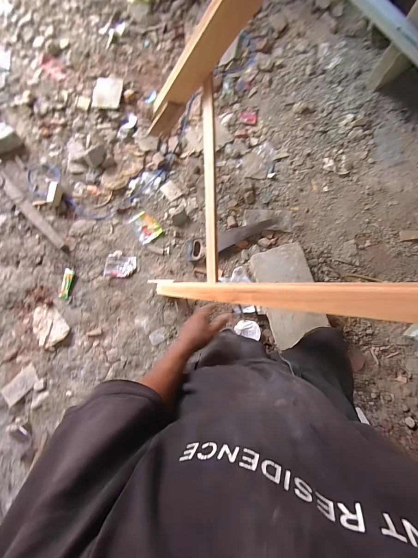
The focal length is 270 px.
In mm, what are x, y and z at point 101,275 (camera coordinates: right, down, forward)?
(-564, -21, 1396)

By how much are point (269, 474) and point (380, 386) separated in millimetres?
1300

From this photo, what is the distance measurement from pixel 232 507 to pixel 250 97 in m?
1.760

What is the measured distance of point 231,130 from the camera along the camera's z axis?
1.465 m

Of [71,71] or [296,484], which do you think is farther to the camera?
[71,71]

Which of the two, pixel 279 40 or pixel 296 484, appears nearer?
pixel 296 484

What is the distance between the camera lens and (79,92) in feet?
4.940

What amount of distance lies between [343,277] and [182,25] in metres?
1.674

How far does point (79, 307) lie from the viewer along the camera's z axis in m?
1.369

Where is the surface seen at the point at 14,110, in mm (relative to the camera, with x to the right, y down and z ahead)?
(-1105, -956, 1512)

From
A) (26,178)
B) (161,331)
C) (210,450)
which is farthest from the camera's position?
(26,178)

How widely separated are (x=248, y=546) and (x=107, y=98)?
1.848 m

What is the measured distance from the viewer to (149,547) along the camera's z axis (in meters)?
0.153

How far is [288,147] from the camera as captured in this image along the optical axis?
4.669 feet

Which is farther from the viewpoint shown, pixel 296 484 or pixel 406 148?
pixel 406 148

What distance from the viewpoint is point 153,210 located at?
4.753 ft

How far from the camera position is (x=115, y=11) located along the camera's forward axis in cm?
154.5

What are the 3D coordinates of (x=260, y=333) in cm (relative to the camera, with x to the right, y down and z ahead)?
(24.7, 25.8, 126.7)

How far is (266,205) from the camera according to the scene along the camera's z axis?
1390 mm

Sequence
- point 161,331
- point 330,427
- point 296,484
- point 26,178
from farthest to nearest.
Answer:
point 26,178
point 161,331
point 330,427
point 296,484

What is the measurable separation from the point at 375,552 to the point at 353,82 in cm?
182.6

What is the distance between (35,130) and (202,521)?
6.304ft

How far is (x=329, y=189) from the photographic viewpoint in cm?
137.1
